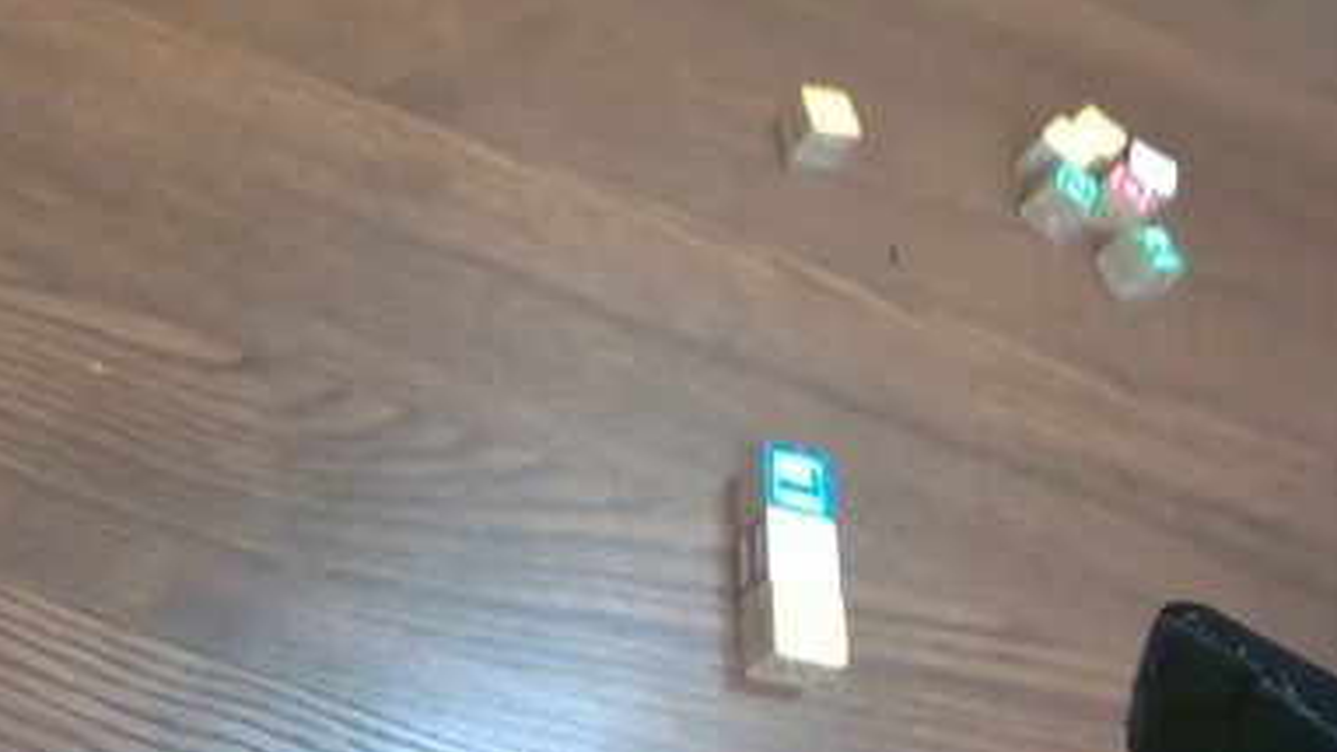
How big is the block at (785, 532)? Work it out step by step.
Real size ≈ 10.0 cm
Opposite edges: (778, 442), (798, 686)
Size in the image = √((798 − 778)² + (686 − 442)²) = 245 px
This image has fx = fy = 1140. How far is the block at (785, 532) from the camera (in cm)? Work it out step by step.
Depth = focal length × real size ÷ size in the image = 1140 × 10.0 ÷ 245 = 46.5 cm
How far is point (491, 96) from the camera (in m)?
0.60
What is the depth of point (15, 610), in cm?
39.1
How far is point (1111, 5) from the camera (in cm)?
85.2
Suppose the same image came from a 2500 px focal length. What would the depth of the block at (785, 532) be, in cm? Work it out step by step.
Depth = focal length × real size ÷ size in the image = 2500 × 10.0 ÷ 245 = 102.0 cm
